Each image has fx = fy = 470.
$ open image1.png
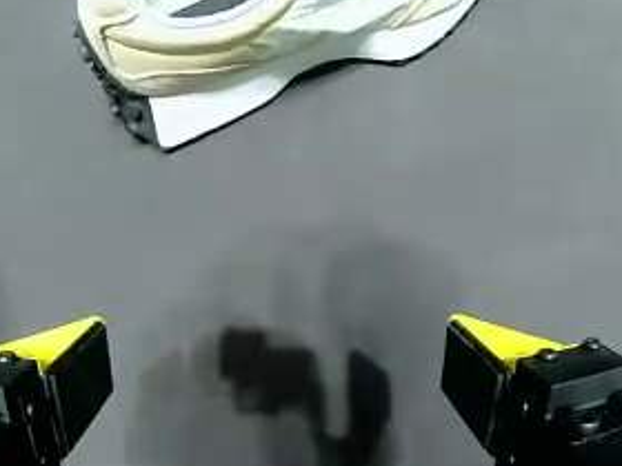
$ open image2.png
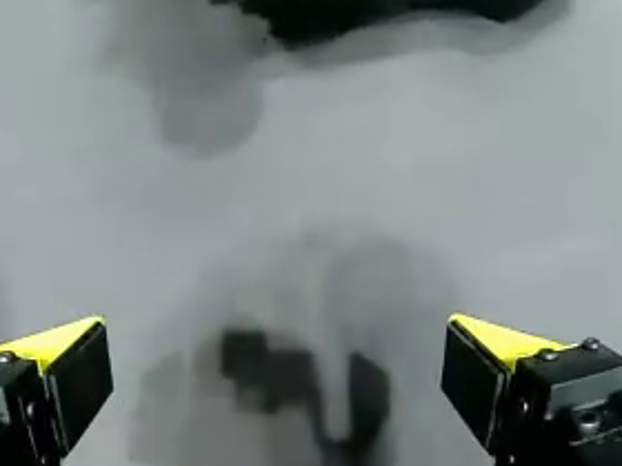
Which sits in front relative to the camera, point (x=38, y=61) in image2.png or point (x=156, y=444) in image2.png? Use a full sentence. In the comparison between point (x=38, y=61) in image2.png and point (x=156, y=444) in image2.png, the closer to the camera is point (x=156, y=444) in image2.png.
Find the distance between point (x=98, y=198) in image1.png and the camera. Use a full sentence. Looking through the camera, point (x=98, y=198) in image1.png is about 258 millimeters away.
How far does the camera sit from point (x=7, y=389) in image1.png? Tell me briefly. The depth of point (x=7, y=389) in image1.png is 62 millimeters.
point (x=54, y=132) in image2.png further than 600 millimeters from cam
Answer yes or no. no
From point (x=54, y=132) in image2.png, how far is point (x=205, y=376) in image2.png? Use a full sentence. Point (x=54, y=132) in image2.png and point (x=205, y=376) in image2.png sit about 180 millimeters from each other.
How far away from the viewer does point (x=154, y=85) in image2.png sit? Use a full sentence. The camera is separated from point (x=154, y=85) in image2.png by 275 millimeters.
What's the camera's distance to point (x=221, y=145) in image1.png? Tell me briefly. The depth of point (x=221, y=145) in image1.png is 266 millimeters.
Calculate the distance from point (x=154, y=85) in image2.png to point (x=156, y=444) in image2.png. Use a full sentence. Point (x=154, y=85) in image2.png and point (x=156, y=444) in image2.png are 215 millimeters apart.
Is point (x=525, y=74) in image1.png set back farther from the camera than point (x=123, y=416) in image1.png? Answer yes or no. yes
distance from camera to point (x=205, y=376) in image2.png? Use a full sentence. In camera coordinates, point (x=205, y=376) in image2.png has a depth of 237 millimeters.
